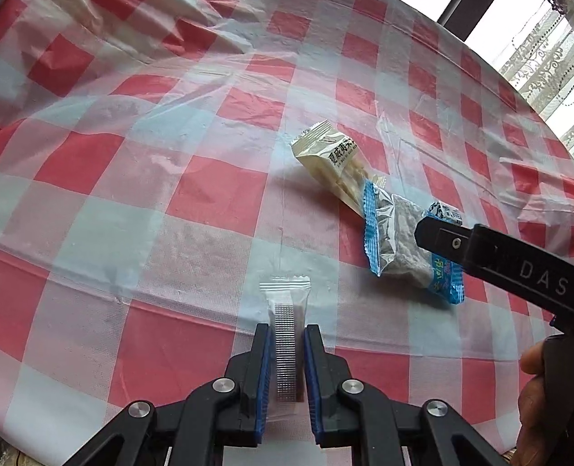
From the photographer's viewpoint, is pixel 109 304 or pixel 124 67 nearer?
pixel 109 304

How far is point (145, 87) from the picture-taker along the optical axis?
0.714 feet

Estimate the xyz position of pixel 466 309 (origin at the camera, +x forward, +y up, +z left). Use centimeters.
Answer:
(19.5, -6.1, -15.3)

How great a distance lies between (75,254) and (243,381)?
0.122 m

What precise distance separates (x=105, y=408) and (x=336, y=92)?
37.0cm

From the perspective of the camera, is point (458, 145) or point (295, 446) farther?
point (458, 145)

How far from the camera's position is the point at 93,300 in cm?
11.6

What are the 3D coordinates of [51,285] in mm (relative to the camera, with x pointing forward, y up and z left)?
(110, -25, 129)

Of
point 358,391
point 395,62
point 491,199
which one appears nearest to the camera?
point 358,391

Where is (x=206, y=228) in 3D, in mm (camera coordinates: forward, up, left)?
(160, 3, 47)

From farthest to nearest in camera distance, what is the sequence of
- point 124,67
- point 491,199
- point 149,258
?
point 491,199 > point 124,67 > point 149,258

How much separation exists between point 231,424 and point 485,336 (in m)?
0.234

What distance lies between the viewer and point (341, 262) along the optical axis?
0.178m

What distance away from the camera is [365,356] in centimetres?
14.8

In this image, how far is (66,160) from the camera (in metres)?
0.150

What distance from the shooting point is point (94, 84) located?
20.2cm

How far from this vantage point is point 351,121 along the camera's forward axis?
286 millimetres

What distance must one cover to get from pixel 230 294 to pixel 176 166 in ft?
0.320

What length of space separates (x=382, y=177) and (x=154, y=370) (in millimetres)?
223

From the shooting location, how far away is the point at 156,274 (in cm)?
13.5

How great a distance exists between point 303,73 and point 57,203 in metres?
0.306

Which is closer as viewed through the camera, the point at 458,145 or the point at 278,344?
the point at 278,344

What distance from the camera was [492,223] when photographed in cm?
29.5
